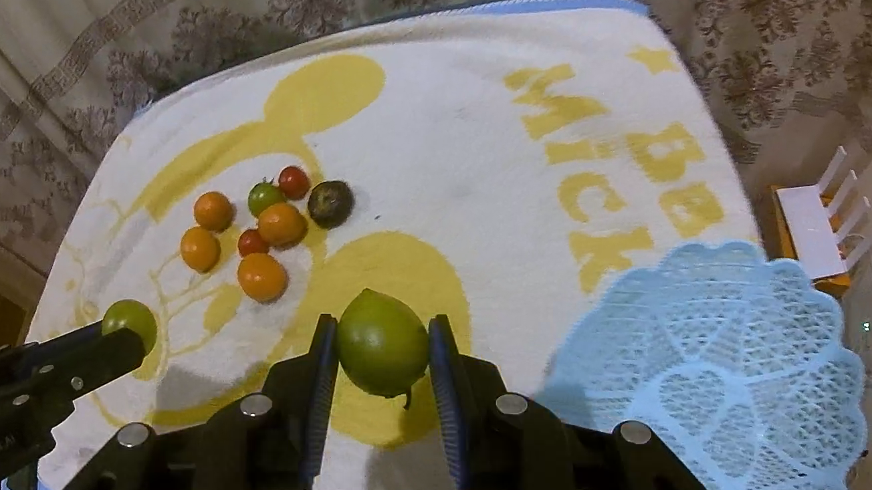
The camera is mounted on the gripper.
Operator: Give me the width of the dark brown wrinkled fruit at (330,202), please. Report lengths in centimeters.
Robot: 3.8
Operator: will need to grip the orange at (263,281), how wide is it
Report lengths in centimeters.
Robot: 4.2
